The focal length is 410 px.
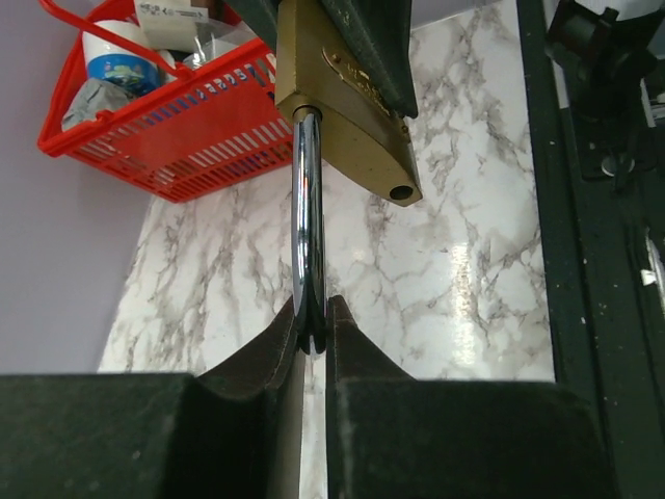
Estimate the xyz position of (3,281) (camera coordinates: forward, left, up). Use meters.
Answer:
(0.595, 0.491, -0.040)

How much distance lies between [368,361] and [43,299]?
0.730 meters

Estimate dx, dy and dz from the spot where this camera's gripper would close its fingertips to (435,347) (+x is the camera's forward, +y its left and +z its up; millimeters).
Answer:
(312, -120, -87)

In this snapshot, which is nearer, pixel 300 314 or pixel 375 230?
pixel 300 314

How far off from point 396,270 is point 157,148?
40.0cm

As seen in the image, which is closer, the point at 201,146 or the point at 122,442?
the point at 122,442

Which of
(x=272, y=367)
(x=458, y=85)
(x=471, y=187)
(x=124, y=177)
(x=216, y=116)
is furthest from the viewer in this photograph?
(x=124, y=177)

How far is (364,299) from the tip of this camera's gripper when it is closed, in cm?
38.1

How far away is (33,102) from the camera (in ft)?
2.133

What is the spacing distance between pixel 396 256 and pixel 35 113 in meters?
0.622

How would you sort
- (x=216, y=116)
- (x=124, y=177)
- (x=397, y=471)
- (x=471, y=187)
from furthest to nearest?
1. (x=124, y=177)
2. (x=216, y=116)
3. (x=471, y=187)
4. (x=397, y=471)

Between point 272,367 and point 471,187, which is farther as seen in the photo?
point 471,187

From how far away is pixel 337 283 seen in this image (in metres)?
0.553

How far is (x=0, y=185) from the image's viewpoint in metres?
0.601

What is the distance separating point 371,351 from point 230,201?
2.182ft

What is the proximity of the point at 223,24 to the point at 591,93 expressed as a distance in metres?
0.492

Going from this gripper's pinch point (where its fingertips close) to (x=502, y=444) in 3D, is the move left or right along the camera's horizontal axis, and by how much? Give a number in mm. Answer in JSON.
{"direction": "right", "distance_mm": 19}

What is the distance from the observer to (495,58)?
0.584 metres

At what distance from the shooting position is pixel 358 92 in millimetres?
129

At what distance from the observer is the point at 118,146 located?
0.594m

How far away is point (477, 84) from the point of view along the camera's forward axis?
0.580 meters

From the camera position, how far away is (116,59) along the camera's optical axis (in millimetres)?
623

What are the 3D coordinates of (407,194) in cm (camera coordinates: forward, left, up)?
(15.1, -2.7, 2.2)

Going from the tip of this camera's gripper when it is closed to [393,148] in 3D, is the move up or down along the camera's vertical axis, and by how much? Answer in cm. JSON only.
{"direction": "up", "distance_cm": 5.4}

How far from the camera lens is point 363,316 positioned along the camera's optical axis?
51.7 cm

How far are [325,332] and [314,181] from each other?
0.138 ft

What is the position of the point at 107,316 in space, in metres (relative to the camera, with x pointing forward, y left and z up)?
(0.738, 0.416, -0.113)
